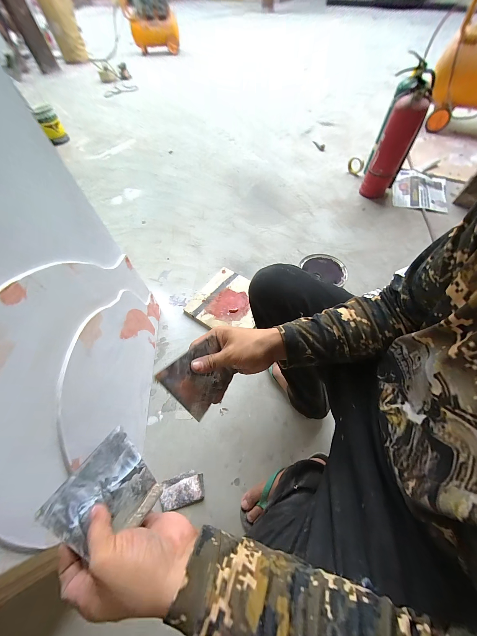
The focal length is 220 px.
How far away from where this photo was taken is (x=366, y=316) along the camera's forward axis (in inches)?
13.38

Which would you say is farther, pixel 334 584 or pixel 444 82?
pixel 444 82

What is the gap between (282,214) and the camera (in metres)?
1.169

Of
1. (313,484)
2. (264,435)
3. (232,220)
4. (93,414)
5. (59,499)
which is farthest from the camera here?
(232,220)

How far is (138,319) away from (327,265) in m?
0.668

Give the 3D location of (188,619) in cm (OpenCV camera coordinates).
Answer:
(-4.0, 24.4, 17.8)

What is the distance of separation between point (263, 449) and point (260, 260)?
2.527 feet

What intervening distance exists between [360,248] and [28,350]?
47.03 inches

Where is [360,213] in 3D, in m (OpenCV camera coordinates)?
(0.634, -0.546, 1.145)

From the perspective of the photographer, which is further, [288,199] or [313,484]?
[288,199]

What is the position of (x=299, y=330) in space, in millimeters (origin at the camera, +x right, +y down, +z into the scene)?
(93, 18, 336)

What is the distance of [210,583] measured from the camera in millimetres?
194

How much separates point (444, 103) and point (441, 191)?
24.25 inches

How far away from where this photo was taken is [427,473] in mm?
229

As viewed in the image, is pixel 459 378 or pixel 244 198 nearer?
pixel 459 378

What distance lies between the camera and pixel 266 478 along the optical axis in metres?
0.621

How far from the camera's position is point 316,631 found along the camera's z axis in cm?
18.3

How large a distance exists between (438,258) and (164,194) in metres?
1.374

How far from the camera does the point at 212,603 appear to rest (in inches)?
7.27

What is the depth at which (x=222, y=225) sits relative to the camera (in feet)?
3.794

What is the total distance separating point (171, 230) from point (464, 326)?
115.8 cm

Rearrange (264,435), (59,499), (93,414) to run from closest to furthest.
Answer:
(59,499)
(93,414)
(264,435)

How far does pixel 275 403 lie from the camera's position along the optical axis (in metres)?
0.712
